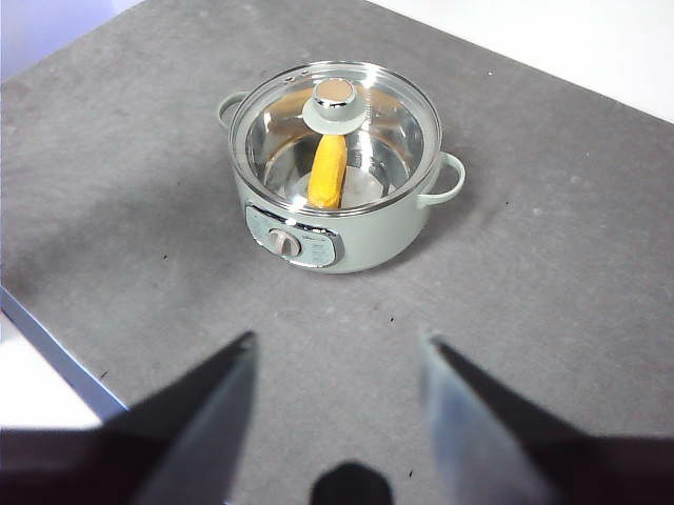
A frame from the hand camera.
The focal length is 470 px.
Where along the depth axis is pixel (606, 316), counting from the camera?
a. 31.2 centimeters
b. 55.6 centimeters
b
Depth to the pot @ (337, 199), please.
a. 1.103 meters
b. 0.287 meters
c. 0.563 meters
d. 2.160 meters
c
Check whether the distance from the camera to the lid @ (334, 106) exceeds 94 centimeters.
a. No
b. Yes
a
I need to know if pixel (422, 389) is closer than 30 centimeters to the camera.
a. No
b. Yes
a
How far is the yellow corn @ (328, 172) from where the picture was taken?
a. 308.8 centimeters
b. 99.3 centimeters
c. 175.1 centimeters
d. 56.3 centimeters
d
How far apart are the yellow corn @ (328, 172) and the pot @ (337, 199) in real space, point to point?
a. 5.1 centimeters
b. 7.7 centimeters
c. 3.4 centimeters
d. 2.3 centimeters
c
